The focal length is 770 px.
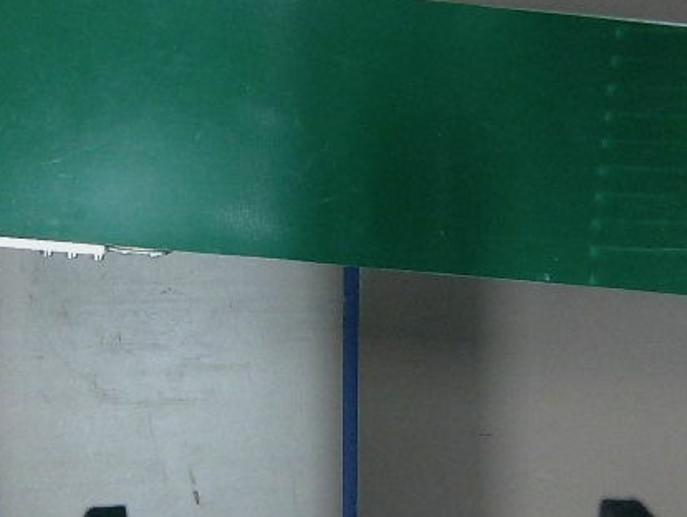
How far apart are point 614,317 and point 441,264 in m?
0.15

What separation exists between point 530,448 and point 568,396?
43mm

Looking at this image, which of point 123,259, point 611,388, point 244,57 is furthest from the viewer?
point 611,388

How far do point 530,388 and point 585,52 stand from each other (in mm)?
220

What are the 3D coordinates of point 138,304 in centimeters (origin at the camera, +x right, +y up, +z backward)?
(-13.4, -3.0, -49.4)

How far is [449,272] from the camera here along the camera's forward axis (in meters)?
0.43

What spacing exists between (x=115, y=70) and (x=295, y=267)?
6.65 inches

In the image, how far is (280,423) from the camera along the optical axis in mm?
509

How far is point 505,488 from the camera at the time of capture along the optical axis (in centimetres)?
52.5

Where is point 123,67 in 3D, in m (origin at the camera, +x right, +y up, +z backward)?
(-0.120, 0.104, -0.408)

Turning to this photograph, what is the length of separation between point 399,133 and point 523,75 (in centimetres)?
7.5

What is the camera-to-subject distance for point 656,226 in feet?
1.45

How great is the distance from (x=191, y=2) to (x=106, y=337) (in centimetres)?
22.1

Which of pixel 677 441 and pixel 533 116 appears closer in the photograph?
pixel 533 116

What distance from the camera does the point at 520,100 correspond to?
1.400 ft

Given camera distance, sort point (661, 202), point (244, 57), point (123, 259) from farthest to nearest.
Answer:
point (123, 259) → point (661, 202) → point (244, 57)

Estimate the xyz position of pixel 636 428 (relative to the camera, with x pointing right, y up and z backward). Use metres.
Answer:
(0.195, -0.113, -0.526)

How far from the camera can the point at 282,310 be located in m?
0.50

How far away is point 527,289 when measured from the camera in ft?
1.68

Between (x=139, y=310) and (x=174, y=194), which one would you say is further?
(x=139, y=310)

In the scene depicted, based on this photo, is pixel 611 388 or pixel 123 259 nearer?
pixel 123 259

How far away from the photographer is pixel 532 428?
1.710 ft

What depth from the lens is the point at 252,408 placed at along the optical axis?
0.51m
